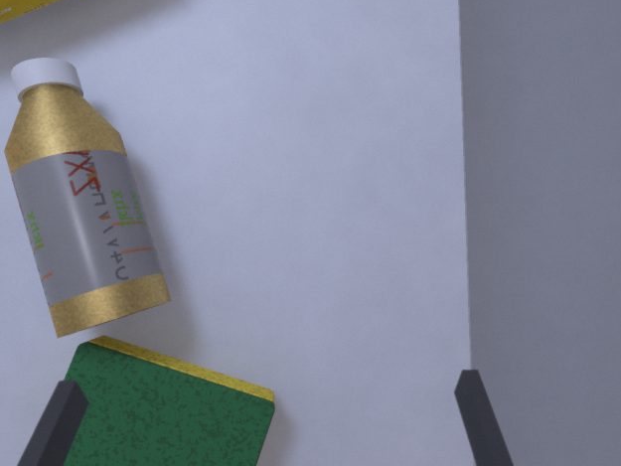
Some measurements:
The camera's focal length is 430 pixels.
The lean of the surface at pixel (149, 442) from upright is 90 deg.
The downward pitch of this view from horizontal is 83 deg.
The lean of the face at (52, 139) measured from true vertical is 82 deg.
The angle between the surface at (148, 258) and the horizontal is 71 deg.
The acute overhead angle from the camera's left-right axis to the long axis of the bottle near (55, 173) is 72 deg.
